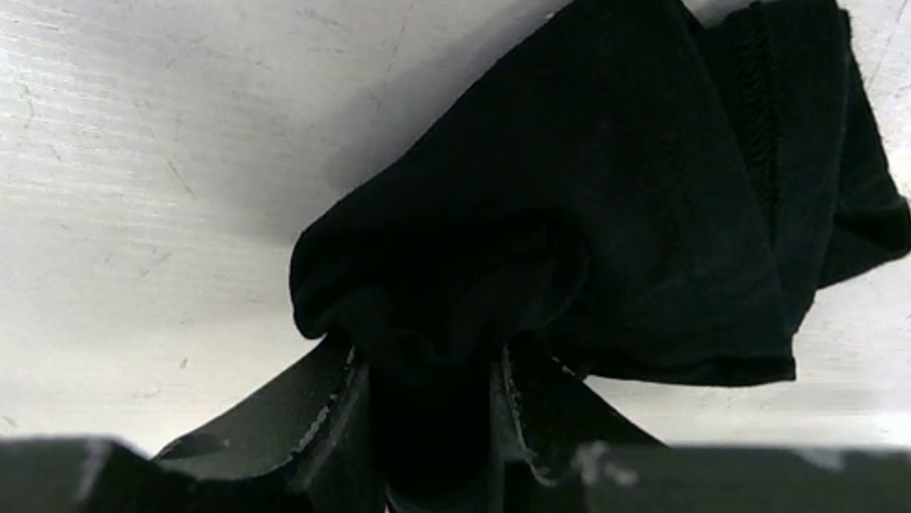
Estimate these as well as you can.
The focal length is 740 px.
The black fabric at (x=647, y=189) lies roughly 4.7 centimetres from the fingertips.
